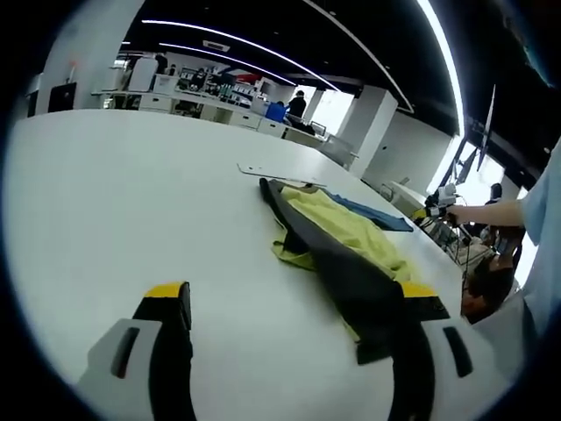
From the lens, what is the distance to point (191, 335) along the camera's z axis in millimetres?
108

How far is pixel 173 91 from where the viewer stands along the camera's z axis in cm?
155.5

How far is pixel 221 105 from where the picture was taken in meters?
2.038

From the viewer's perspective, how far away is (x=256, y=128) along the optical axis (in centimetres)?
227.4

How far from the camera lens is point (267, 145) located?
0.785 m

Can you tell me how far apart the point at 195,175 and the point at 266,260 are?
0.748 ft

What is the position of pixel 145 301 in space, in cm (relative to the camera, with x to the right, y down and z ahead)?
(-7.7, 5.1, 6.7)

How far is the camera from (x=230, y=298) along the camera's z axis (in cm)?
15.8

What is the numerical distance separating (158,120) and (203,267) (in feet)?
2.404

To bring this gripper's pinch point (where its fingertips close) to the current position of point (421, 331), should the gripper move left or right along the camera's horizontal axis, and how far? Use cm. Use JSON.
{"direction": "right", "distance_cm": 5.9}

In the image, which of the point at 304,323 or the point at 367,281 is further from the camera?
the point at 367,281

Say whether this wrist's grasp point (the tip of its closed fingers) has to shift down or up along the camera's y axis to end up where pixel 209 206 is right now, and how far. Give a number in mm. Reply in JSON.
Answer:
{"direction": "up", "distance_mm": 51}

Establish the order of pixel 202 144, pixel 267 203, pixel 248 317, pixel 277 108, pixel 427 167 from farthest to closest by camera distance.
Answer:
pixel 427 167, pixel 277 108, pixel 202 144, pixel 267 203, pixel 248 317

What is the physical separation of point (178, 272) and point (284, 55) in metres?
5.464

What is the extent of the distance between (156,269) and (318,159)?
91.2cm

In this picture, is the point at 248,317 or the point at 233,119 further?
the point at 233,119

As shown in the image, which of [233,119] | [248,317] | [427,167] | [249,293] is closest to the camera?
[248,317]

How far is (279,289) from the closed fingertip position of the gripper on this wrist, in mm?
79

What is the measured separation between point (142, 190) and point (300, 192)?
1.037 ft

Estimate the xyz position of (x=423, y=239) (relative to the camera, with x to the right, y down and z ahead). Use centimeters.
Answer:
(53.4, 13.1, 58.3)

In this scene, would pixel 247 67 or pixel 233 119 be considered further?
pixel 247 67

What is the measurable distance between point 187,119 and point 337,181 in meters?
0.746

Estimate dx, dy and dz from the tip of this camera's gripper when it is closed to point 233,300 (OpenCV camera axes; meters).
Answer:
(-0.051, 0.040, 0.033)

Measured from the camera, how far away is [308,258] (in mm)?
230

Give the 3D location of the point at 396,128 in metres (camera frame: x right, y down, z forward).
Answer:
(2.982, -2.166, 4.169)

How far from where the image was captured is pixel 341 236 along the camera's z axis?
1.070 ft

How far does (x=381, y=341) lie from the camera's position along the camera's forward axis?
143 mm
